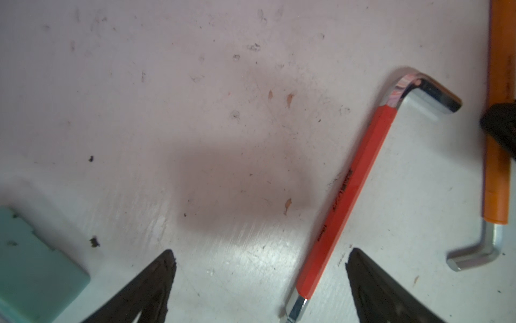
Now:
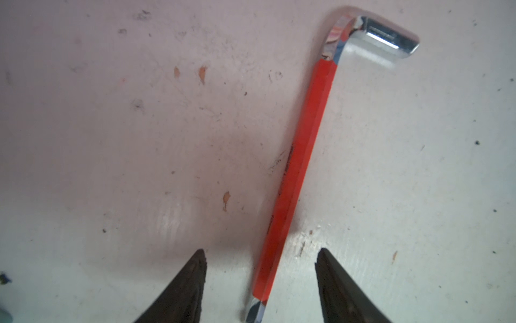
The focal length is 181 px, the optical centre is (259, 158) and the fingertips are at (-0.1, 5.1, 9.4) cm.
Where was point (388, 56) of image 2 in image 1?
[434, 111]
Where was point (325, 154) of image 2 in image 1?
[373, 180]
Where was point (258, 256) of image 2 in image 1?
[304, 259]
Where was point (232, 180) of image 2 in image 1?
[295, 189]
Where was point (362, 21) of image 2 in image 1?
[421, 81]
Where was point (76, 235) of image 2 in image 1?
[162, 214]
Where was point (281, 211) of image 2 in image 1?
[335, 223]
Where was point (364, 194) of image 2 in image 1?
[399, 220]
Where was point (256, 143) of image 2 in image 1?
[320, 161]
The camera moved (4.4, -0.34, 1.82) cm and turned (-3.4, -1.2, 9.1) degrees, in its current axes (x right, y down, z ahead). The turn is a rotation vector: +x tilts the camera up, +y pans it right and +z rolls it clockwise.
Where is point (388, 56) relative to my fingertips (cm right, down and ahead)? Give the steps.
Same point in image 1: (434, 111)
Lens distortion: small
Without the rotation = (434, 111) rotated by (3.4, 1.2, -9.1) degrees = (435, 69)
Shift in x = 435 - 388 = 47 px
Pixels from centre = 435 - 259 = 176 px
Depth = (focal length × move right - pixels from centre × move ahead) / shift = (181 × 4.4 - 176 × 1.82) / 47 = (796.4 - 320.32) / 47 = 476.08 / 47 = 10.1 cm
Right of the camera ≈ 7.2 cm
Down from the camera ≈ -5.3 cm
From the fingertips = (right, down, depth) - fingertips = (7.2, -5.3, 10.1) - (-0.1, 5.1, 9.4) = (7.3, -10.4, 0.7) cm
Is that point where the fingertips would close? no
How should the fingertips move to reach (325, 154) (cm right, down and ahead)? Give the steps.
Same point in image 1: (373, 180)
Lens distortion: small
Without the rotation = (373, 180) rotated by (3.4, 1.2, -9.1) degrees = (379, 151)
Shift in x = 379 - 325 = 54 px
Pixels from centre = 379 - 259 = 120 px
Depth = (focal length × move right - pixels from centre × move ahead) / shift = (181 × 4.4 - 120 × 1.82) / 54 = (796.4 - 218.4) / 54 = 578 / 54 = 10.7 cm
Right of the camera = (x - centre x) × depth / focal length = (325 - 259) × 10.7 / 181 = 3.9 cm
Down from the camera = (y - centre y) × depth / focal length = (154 - 158) × 10.7 / 181 = -0.2 cm
From the fingertips = (right, down, depth) - fingertips = (3.9, -0.2, 10.7) - (-0.1, 5.1, 9.4) = (4.0, -5.3, 1.3) cm
Is that point where the fingertips would close? no
